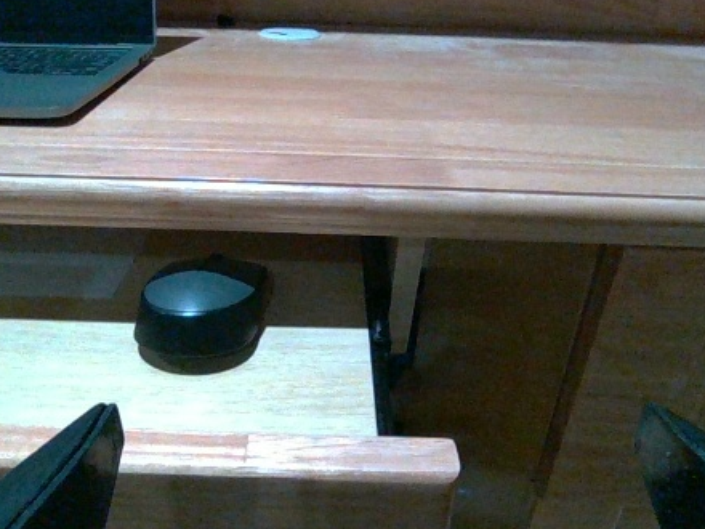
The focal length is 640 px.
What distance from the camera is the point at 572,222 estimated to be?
1.001 feet

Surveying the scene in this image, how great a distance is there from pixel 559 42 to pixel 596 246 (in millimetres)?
422

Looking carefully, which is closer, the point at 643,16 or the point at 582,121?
the point at 582,121

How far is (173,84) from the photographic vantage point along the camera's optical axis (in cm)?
46.2

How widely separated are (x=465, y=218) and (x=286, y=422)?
0.124 meters

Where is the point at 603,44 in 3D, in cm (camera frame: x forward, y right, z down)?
(67.6, 25.7, -22.7)

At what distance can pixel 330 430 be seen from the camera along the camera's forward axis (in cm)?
26.8

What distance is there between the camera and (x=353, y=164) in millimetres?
326

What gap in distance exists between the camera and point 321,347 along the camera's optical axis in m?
0.320

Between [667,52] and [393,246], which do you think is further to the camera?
[667,52]

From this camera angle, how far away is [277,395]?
0.939 ft

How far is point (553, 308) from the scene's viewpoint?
14.52 inches

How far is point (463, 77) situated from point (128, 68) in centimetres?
26.6

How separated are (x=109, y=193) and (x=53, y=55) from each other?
284 millimetres

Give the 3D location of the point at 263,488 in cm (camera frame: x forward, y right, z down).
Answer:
(22.1, -3.1, 7.9)

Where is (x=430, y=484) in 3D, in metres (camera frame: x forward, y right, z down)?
(0.223, 0.027, 0.077)

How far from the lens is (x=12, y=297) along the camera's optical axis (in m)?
0.343

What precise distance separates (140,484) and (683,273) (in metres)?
0.279

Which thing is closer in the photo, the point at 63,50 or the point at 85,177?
the point at 85,177

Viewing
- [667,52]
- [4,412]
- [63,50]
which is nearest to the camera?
[4,412]

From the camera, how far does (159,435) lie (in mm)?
233

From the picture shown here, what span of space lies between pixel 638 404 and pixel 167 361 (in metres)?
0.271

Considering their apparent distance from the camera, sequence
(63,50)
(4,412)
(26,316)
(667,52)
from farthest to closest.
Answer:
(667,52) > (63,50) > (26,316) > (4,412)
